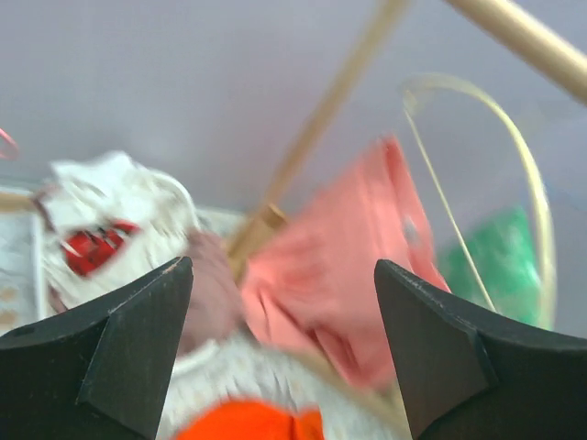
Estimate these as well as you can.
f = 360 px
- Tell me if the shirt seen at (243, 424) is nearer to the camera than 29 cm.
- no
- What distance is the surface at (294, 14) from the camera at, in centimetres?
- 49.4 cm
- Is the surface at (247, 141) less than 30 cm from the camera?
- no
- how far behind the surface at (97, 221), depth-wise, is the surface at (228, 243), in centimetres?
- 15.3 cm
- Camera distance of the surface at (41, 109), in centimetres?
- 54.9 cm
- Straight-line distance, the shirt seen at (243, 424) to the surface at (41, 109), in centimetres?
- 56.8 cm
